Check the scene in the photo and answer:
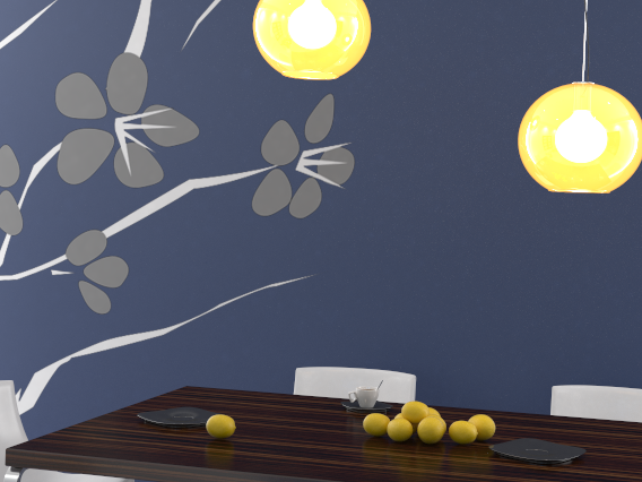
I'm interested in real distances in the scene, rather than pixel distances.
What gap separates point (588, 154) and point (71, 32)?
3153 millimetres

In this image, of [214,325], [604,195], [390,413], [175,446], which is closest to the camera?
[175,446]

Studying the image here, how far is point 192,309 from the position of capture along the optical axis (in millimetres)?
4830

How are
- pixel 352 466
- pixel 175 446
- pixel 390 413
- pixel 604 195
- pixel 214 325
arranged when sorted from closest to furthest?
1. pixel 352 466
2. pixel 175 446
3. pixel 390 413
4. pixel 604 195
5. pixel 214 325

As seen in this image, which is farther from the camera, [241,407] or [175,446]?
[241,407]

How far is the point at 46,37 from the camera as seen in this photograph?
5050mm

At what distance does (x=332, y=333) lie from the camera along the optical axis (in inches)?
182

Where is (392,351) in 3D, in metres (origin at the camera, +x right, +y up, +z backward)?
(0.33, -0.50, -4.55)

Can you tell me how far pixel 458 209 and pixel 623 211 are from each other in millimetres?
719

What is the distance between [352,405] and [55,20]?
8.91 feet

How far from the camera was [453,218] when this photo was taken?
446 cm

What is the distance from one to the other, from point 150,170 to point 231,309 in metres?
0.78

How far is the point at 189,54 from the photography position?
483cm

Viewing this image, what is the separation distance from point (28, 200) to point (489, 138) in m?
2.31

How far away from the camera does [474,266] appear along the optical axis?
175 inches

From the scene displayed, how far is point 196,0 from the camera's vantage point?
15.8 feet

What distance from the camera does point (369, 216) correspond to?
4.58 m

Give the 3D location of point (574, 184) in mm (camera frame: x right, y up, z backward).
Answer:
(701, 154, -2727)

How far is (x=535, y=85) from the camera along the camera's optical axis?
4351 millimetres

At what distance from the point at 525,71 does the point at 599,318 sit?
44.4 inches

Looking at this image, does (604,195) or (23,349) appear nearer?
(604,195)

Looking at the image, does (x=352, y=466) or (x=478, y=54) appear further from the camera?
(x=478, y=54)

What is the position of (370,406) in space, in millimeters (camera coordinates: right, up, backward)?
(167, -558, -3389)
